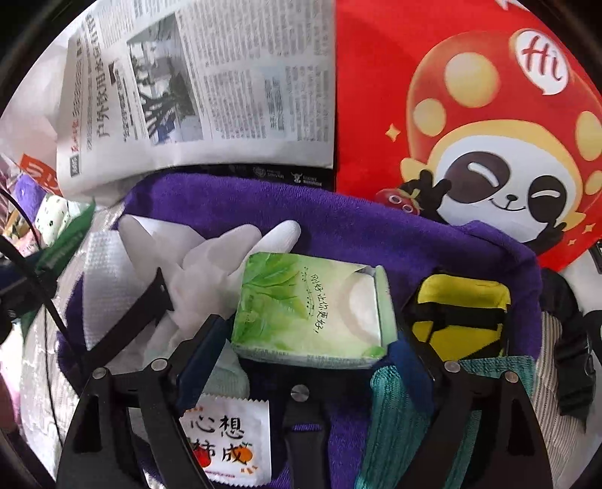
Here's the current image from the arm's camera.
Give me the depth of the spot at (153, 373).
0.062 m.
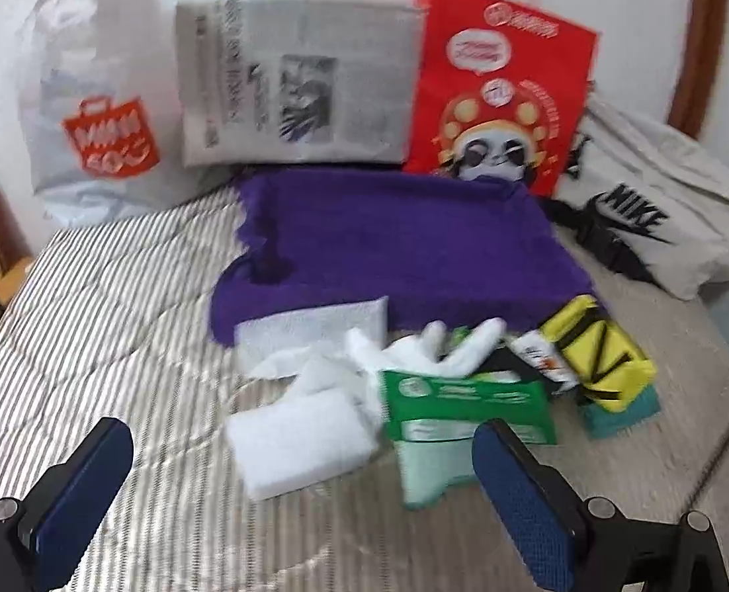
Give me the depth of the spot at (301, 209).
0.443 m.
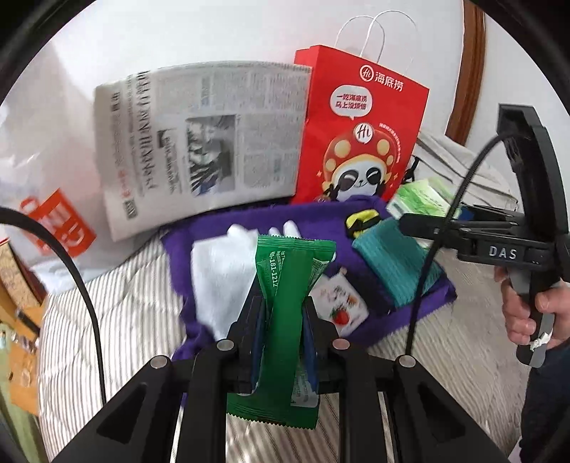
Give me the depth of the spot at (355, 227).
0.318 m.
